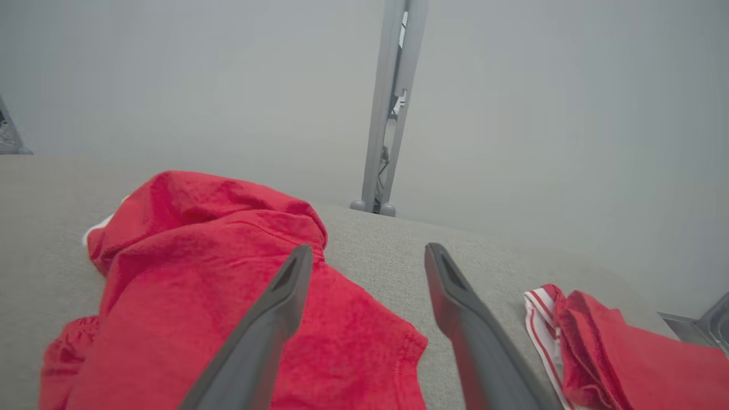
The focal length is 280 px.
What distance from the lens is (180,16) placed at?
1.760 ft

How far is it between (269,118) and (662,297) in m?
1.08

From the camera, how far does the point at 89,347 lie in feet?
0.51

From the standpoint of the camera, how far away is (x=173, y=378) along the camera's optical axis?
15.0 cm

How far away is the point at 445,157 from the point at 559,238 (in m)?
0.35

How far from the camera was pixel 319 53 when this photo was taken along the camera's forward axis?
544 millimetres

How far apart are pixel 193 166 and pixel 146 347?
0.66m

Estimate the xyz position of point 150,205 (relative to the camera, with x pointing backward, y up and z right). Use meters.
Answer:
(-0.223, 0.018, -0.172)

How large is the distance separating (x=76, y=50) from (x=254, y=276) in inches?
32.30

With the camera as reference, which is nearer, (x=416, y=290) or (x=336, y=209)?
(x=416, y=290)

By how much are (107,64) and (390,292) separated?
0.80 metres

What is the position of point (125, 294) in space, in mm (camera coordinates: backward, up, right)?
(-169, -40, -146)

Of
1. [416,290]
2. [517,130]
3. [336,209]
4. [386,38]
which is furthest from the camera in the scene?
[517,130]

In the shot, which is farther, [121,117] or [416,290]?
[121,117]

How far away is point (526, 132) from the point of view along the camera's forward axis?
1.861 feet

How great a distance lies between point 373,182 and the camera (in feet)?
2.22

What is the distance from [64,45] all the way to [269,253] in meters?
0.83

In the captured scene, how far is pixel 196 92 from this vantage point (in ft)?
2.00

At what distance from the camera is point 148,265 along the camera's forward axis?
178 mm

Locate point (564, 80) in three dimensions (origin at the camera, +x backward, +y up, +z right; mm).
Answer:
(-510, 276, 371)

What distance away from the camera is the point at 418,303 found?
254mm

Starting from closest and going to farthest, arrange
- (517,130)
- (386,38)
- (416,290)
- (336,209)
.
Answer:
(416,290)
(336,209)
(386,38)
(517,130)

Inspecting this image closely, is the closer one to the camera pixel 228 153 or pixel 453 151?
pixel 453 151
